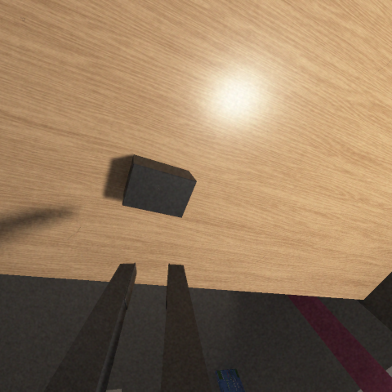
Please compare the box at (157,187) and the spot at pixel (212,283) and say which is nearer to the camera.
box at (157,187)
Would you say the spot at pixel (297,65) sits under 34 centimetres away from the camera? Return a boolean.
true
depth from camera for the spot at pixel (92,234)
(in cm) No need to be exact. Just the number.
22
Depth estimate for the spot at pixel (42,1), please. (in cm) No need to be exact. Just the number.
13
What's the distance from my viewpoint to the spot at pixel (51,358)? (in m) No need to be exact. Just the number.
1.17
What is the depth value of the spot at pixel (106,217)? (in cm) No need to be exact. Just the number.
22
